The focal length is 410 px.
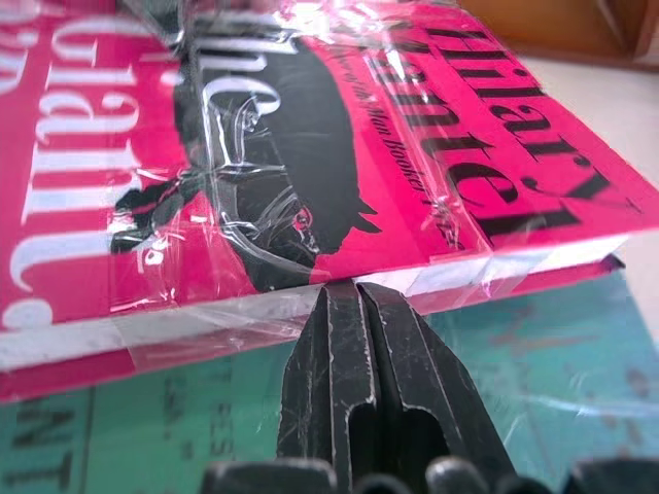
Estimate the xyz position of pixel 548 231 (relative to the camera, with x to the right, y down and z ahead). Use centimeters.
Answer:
(6.5, -0.5, 11.8)

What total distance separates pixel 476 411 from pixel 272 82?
0.116 meters

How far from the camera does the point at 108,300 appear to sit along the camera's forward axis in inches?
3.48

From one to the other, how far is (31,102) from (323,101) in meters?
0.089

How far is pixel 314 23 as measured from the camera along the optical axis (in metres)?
0.163

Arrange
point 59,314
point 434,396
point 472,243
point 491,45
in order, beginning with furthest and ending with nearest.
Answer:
point 491,45
point 472,243
point 59,314
point 434,396

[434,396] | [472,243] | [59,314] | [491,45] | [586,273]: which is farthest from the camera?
[491,45]

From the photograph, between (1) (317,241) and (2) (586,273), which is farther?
(2) (586,273)

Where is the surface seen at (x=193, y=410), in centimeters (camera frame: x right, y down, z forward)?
(-3.9, 4.9, 12.1)

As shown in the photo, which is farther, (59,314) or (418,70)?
(418,70)

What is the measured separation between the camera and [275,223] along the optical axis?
0.345 feet

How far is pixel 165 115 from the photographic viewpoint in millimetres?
122

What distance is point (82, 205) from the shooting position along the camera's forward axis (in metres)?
0.101

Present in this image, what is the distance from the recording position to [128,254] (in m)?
0.095

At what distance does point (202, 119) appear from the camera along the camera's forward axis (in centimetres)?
12.3

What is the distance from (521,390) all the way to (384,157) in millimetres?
95

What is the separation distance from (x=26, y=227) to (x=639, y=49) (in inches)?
15.93

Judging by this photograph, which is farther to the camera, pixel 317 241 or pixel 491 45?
pixel 491 45

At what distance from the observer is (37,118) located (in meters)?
0.116

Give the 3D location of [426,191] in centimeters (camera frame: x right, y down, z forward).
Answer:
(3.0, -1.7, 12.2)

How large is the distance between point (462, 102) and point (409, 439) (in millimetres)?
128

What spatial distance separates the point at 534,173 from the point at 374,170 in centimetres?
5.4

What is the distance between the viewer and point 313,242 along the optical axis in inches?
4.09
